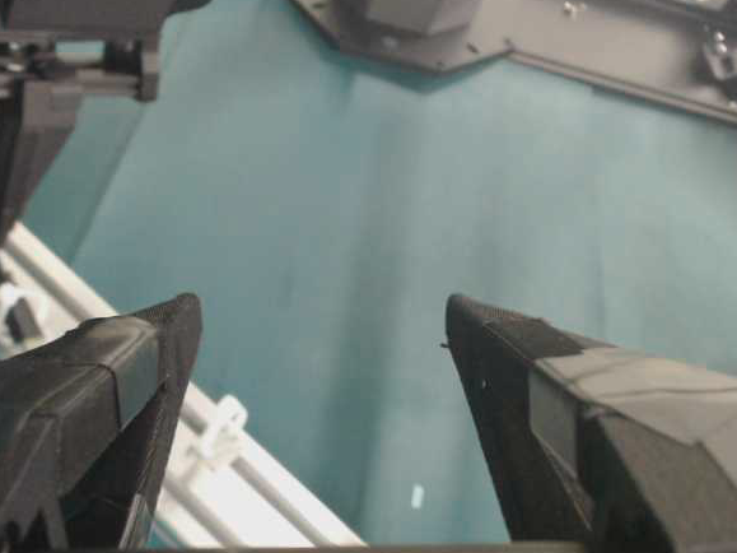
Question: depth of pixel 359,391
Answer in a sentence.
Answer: I'd say 462 mm.

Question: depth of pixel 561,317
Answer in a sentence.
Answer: I'd say 528 mm.

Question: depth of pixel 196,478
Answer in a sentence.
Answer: I'd say 381 mm.

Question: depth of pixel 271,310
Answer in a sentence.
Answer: I'd say 479 mm.

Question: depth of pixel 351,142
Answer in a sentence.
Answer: I'd say 574 mm.

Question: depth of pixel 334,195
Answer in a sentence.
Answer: I'd say 542 mm.

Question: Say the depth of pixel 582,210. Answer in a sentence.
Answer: The depth is 591 mm.

